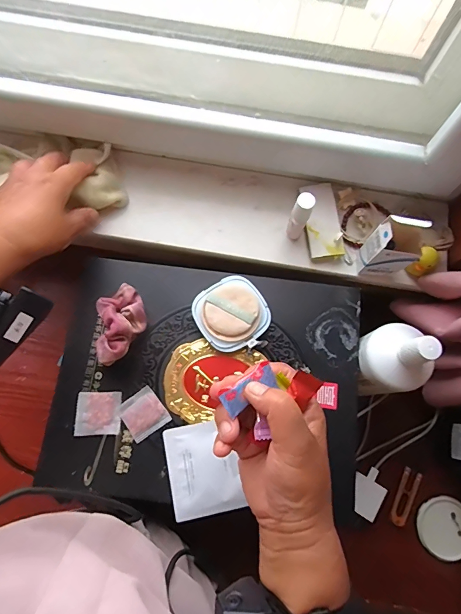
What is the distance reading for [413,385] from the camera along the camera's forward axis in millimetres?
377

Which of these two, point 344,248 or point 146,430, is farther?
point 344,248

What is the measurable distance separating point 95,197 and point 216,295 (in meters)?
0.172

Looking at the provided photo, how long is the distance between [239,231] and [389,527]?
402 mm

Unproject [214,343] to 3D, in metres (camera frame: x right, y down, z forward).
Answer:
(-0.016, 0.038, 0.398)

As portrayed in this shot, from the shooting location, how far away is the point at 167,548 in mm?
377

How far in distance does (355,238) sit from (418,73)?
172 mm

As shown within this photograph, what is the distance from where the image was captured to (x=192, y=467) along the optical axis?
36.7 centimetres

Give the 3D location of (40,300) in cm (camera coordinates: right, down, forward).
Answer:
(-16.0, -0.5, 32.4)

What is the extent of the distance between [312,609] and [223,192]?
15.43 inches

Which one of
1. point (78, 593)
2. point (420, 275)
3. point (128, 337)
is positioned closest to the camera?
point (78, 593)

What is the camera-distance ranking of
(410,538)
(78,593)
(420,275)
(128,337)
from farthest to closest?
(410,538) > (420,275) > (128,337) > (78,593)

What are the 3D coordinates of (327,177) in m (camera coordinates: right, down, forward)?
(0.108, -0.144, 0.427)

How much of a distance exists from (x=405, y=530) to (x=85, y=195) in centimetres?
54.4

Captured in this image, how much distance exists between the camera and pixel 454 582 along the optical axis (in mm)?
459

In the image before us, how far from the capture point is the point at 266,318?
0.402 metres

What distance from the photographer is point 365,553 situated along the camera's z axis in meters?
0.460

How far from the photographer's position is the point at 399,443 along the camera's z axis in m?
0.485

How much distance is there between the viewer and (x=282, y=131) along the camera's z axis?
0.387 metres

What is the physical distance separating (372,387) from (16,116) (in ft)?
1.615

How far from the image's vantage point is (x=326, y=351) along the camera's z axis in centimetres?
40.7

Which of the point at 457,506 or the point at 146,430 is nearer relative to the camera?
the point at 146,430
